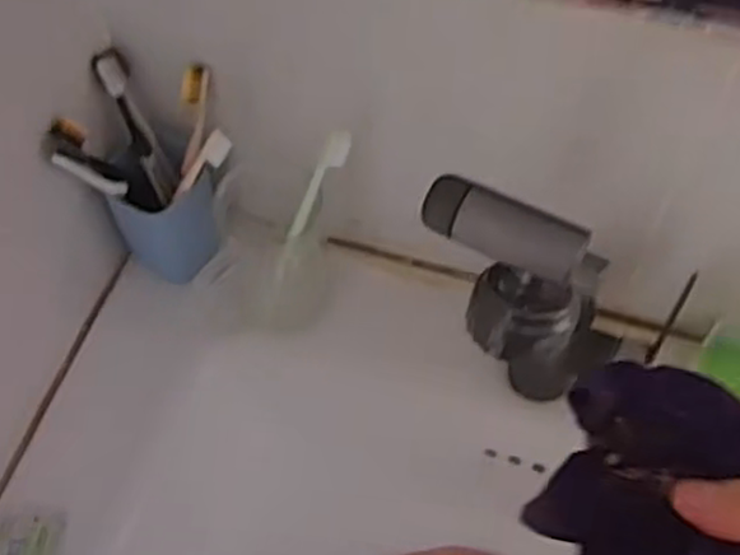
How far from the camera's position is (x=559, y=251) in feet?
1.265

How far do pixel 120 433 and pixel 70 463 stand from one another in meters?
0.044

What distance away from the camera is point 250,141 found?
691 mm

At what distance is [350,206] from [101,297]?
0.714ft

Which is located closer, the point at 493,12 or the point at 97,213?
the point at 493,12

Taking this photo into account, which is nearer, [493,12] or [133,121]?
[493,12]

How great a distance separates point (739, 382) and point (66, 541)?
494 millimetres

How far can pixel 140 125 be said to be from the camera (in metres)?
0.679

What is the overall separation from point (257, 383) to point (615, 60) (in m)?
0.337

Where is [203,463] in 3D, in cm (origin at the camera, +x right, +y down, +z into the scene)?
(-13.0, 14.5, 66.4)

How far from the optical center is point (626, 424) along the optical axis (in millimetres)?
324

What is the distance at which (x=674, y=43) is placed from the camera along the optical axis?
55.7cm

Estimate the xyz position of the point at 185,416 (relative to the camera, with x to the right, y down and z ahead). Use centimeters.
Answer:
(-14.6, 11.0, 67.8)

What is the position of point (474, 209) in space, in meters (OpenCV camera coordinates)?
(0.043, -0.027, 0.395)

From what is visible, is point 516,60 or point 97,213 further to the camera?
point 97,213

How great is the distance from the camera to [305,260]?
658 mm

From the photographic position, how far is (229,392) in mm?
684

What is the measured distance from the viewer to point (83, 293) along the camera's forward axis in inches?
27.26

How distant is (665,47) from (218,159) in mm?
292

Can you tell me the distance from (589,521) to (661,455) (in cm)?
6.3

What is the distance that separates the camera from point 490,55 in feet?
2.009
